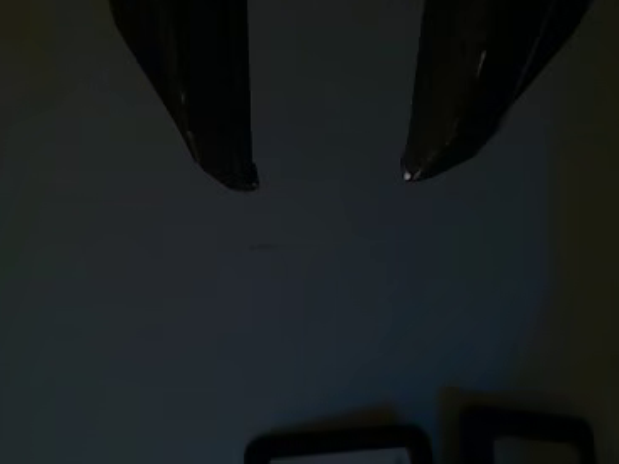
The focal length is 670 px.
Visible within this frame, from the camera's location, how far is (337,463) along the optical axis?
8.83 inches

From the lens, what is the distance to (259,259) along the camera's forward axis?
244mm

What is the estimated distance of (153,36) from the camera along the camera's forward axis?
7.4 centimetres

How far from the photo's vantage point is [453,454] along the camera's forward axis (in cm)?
24.2

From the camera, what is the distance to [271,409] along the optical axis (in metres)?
0.226

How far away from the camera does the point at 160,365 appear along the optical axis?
22.0 cm

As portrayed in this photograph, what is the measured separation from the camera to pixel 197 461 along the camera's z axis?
212 millimetres

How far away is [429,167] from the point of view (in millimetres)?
103
